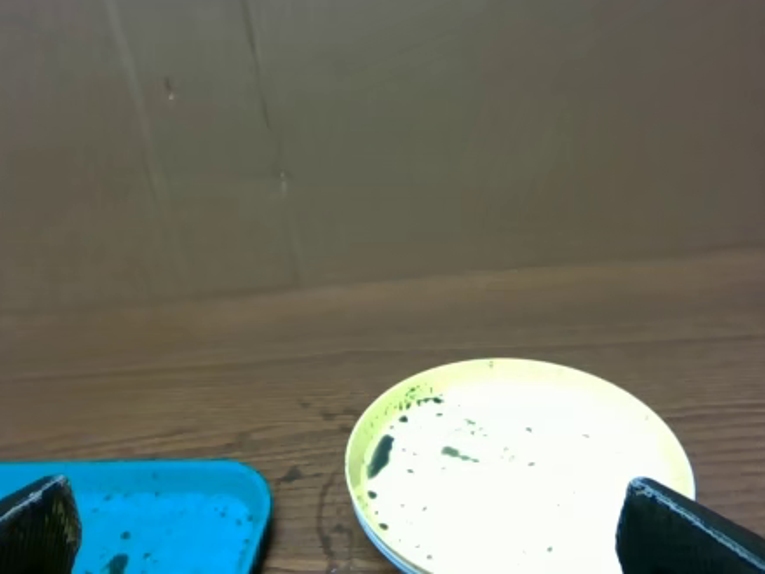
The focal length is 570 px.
Counting only the direction the gripper points, the turquoise tray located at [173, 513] is ahead of the jaw tips by 19.3 cm.
Measured along the approach axis, the fingertips are short of the plate located at [499, 449] by 20.4 cm.
To bring the tool in line with the turquoise tray, nudge it left.
In the gripper's camera frame, the direction toward the turquoise tray is down.
